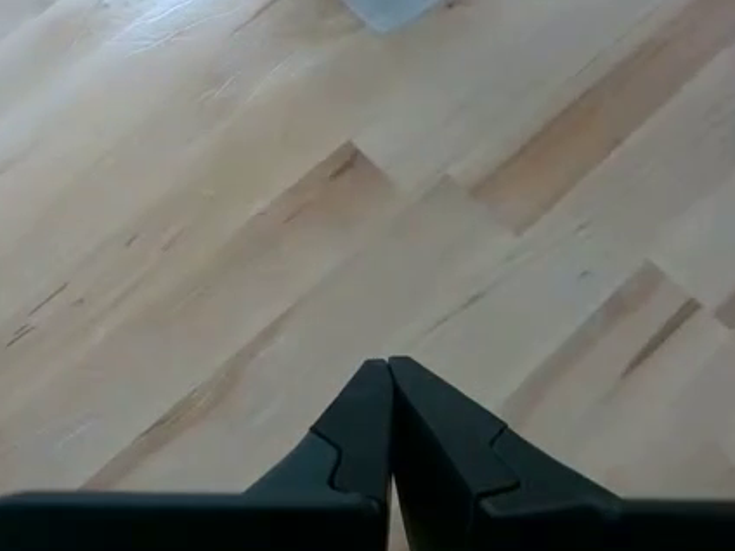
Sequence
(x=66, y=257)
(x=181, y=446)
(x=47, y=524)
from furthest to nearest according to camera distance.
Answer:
(x=66, y=257), (x=181, y=446), (x=47, y=524)

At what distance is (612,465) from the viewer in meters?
0.226

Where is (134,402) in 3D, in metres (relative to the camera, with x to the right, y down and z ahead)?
(-0.098, 0.054, 0.230)

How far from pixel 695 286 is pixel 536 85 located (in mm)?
118

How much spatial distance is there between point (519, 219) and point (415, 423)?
0.641ft

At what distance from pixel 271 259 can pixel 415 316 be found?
69mm

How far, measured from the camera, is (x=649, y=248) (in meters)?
0.255

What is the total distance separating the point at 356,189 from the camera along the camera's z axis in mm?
263

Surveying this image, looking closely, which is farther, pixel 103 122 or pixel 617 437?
pixel 103 122

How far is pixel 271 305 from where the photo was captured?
9.62 inches

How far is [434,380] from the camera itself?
0.304ft

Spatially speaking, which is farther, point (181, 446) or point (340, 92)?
point (340, 92)

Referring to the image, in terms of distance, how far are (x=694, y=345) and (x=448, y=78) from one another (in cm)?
16.5

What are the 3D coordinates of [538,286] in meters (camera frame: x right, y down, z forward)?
(0.074, 0.005, 0.249)

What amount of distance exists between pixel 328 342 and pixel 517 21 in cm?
19.2

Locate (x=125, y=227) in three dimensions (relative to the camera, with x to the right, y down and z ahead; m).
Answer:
(-0.113, -0.022, 0.255)

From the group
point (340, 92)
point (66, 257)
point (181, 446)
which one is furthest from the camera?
point (340, 92)

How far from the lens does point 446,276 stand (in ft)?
0.820

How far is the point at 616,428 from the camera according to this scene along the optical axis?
0.757 ft

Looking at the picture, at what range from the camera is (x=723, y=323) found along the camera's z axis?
0.245m

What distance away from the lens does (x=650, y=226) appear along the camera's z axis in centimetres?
25.9

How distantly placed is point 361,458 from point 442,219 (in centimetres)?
20.2

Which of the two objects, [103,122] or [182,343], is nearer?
[182,343]
